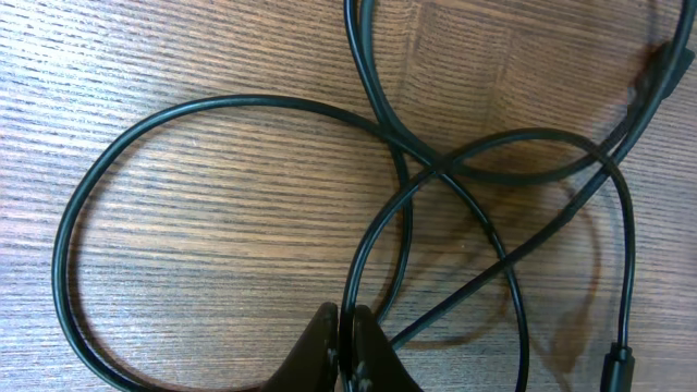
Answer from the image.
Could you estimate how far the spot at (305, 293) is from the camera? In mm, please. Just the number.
130

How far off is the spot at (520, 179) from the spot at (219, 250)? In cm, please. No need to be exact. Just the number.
12

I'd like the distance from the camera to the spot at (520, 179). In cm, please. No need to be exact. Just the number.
14

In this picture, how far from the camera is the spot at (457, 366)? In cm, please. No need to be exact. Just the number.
15

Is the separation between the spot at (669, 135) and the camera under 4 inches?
nope

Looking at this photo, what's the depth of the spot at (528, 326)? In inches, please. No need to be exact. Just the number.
6

